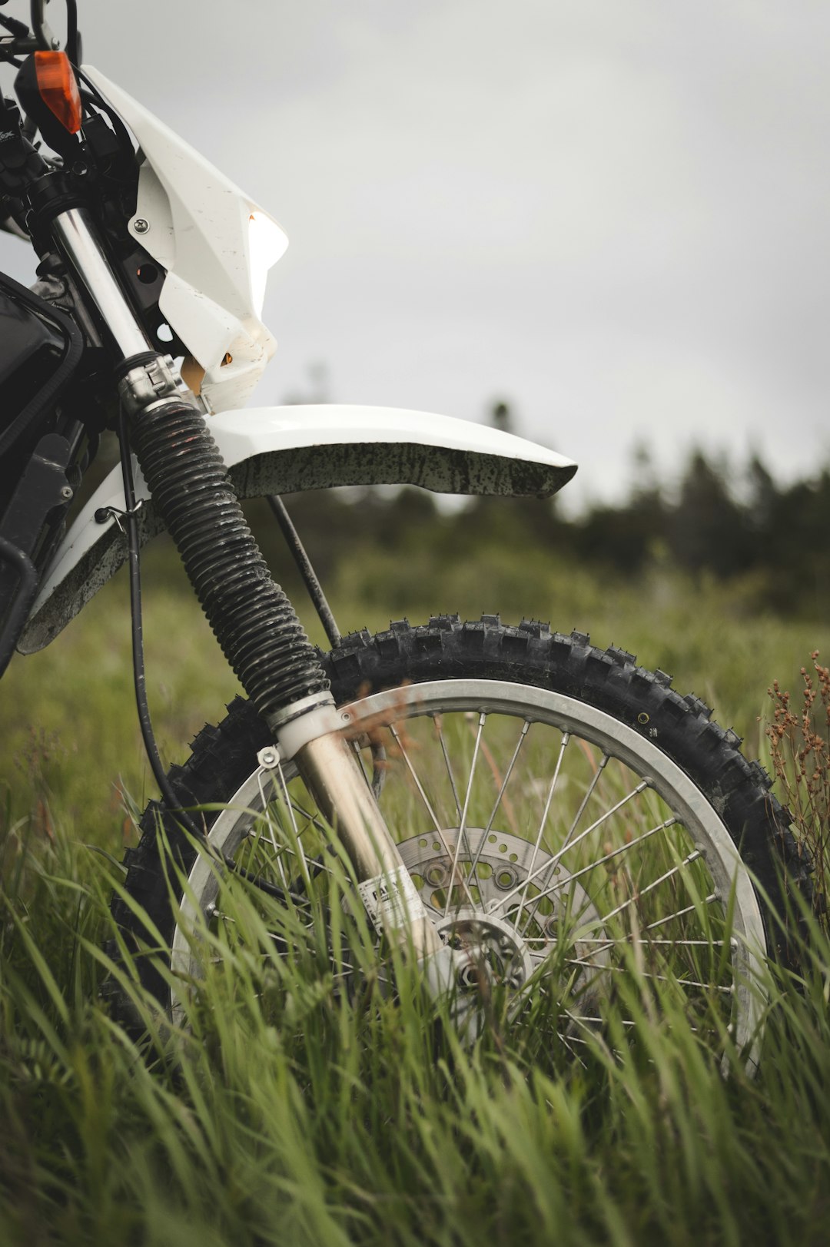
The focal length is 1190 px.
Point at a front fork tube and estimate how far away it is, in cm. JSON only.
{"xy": [246, 602], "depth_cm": 109.6}
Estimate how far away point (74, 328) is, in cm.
113.3
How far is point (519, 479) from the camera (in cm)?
121.5
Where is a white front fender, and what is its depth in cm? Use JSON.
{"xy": [295, 469], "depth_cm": 121.4}
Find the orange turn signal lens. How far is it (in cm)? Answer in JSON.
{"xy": [59, 89], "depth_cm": 110.5}
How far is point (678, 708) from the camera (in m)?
1.110
